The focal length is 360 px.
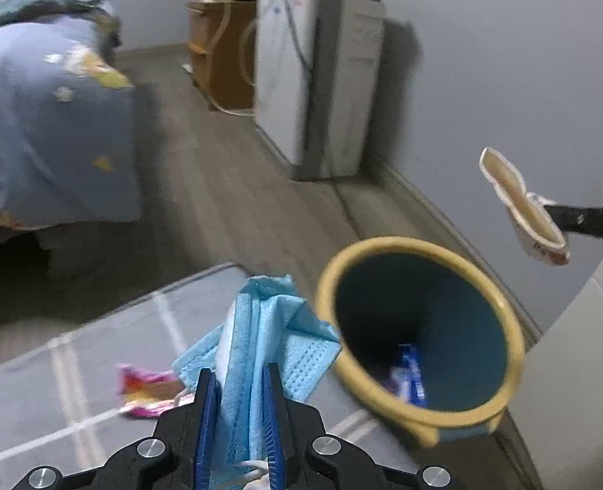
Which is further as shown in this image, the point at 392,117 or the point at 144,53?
the point at 144,53

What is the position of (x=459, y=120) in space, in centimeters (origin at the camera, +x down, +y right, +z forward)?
(-30.8, 39.2, 78.1)

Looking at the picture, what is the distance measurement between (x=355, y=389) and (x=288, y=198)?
744 mm

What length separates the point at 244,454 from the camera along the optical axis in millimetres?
97

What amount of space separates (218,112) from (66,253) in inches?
41.44

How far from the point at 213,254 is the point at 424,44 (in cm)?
76.8

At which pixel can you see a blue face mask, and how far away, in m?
[263, 340], 0.120 m

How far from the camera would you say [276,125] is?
1098 millimetres

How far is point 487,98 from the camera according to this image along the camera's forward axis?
2.243ft

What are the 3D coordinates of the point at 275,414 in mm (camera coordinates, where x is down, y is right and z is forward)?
(43, -6, 84)

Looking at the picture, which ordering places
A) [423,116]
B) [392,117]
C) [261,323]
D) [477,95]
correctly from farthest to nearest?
[392,117] → [423,116] → [477,95] → [261,323]

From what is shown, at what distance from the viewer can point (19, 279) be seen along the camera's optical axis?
0.637m

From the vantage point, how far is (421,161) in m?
0.943

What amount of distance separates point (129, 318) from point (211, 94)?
130.1 cm

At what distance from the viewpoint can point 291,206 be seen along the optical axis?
967 millimetres

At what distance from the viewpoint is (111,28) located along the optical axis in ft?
2.848

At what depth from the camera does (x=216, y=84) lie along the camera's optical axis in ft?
4.574

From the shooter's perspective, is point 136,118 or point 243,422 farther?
point 136,118
